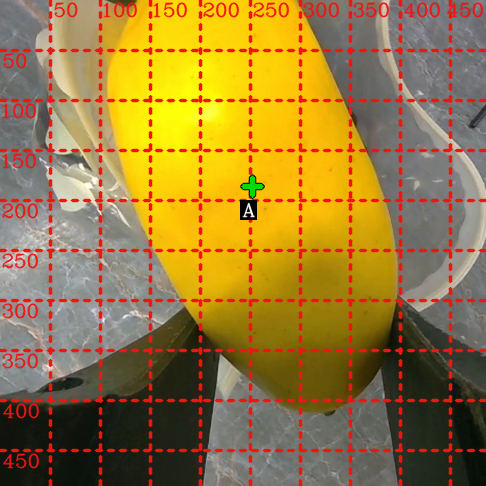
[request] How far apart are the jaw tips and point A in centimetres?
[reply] 6.8 cm
